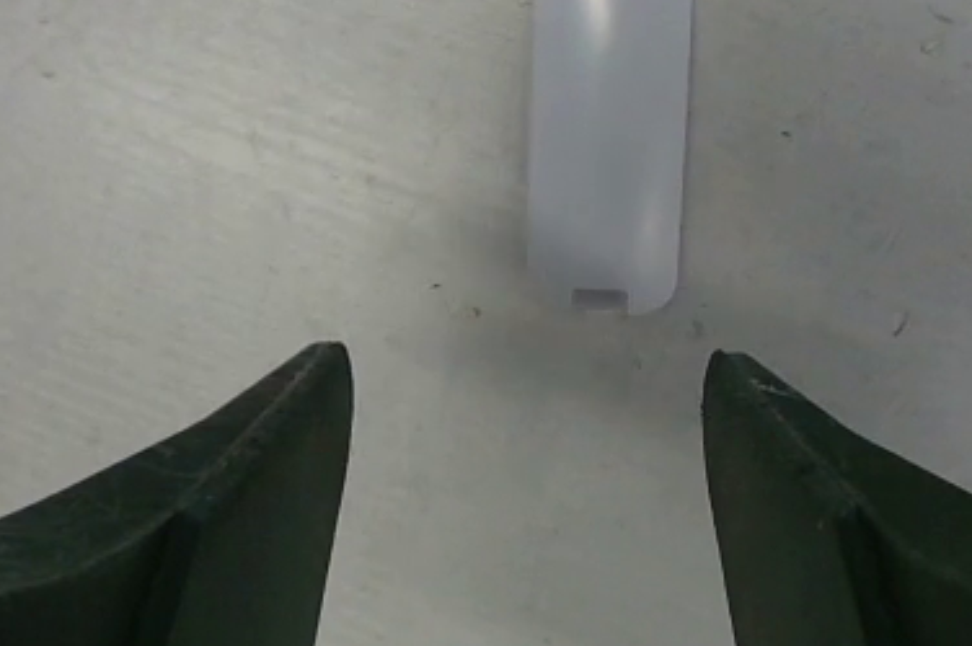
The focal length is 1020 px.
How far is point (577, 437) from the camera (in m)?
0.202
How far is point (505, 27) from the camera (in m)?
0.181
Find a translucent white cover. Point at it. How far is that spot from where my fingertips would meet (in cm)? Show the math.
Where the fingertips would meet: pixel (522, 370), depth ~ 14.9 cm
Translucent white cover: pixel (608, 24), depth ~ 17.9 cm
Ahead = object depth - fingertip depth = 17.9 - 14.9 = 3.0 cm
Right of the fingertips ~ 1.5 cm
Down from the fingertips ~ -5.7 cm
Straight-line distance = sqrt(ahead**2 + right**2 + down**2) = sqrt(3.0**2 + 1.5**2 + (-5.7)**2) = 6.6 cm
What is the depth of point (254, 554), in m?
0.099
